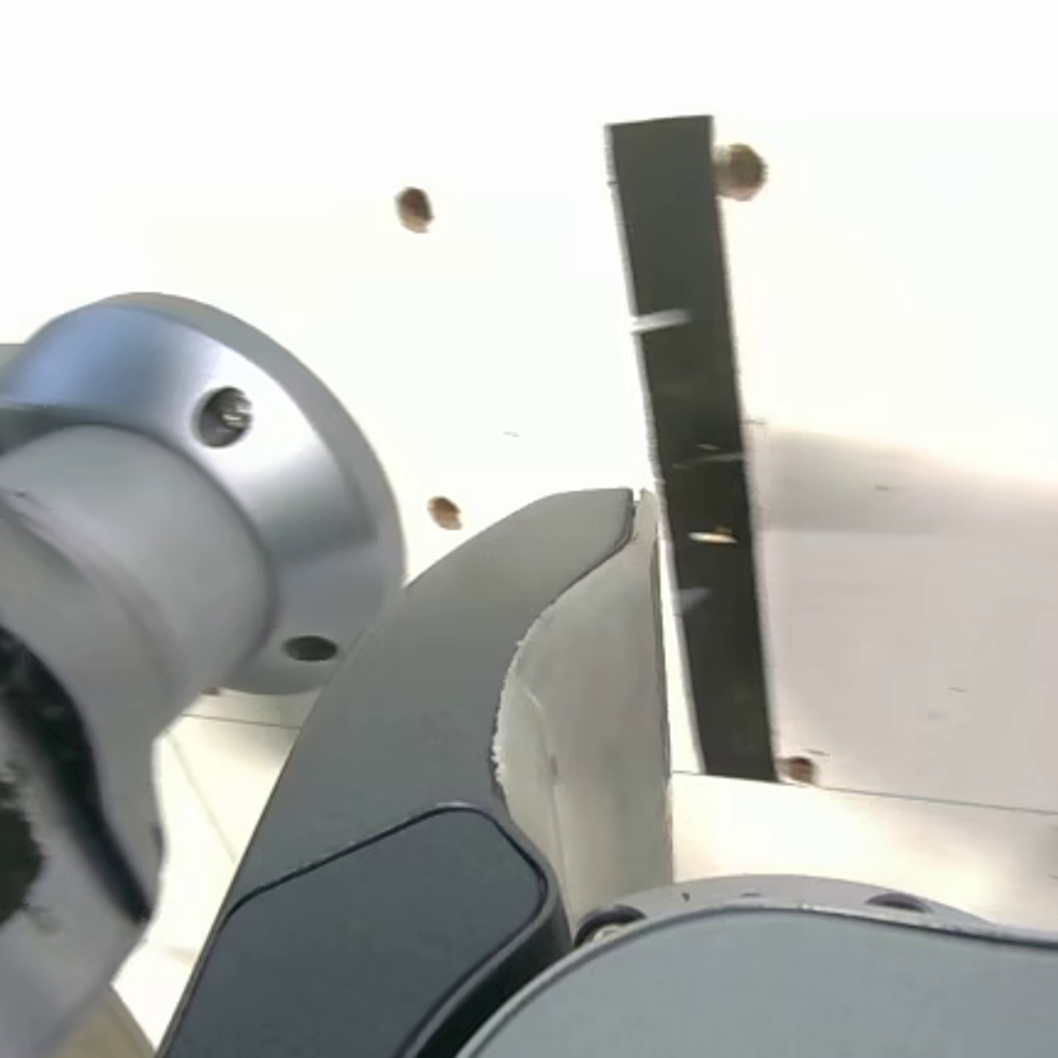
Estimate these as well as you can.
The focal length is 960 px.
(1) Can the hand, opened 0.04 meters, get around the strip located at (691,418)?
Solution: yes
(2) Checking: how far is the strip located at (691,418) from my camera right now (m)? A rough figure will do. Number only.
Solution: 0.19
